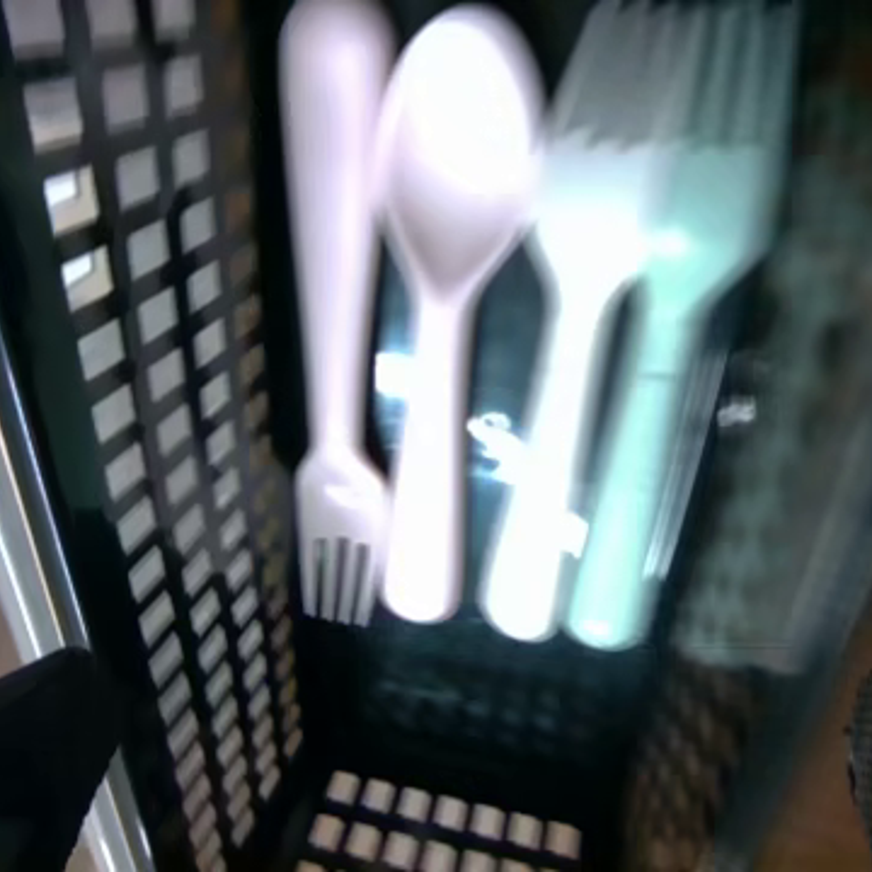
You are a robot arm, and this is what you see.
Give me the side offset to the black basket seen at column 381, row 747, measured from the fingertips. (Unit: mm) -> left 33 millimeters
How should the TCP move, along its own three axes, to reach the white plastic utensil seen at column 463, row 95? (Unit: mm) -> left 3 millimeters, up 67 millimeters, forward 93 millimeters
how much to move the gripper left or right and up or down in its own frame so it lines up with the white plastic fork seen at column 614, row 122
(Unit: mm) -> right 26 millimeters, up 63 millimeters
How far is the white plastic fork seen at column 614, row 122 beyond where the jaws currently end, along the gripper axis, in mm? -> 89 millimeters
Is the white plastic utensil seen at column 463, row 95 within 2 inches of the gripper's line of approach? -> no
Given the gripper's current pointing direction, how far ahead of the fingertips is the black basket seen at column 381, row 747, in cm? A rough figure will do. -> 13 centimeters
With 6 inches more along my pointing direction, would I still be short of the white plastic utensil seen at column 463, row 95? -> no
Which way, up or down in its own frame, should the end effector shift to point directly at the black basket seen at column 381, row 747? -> down
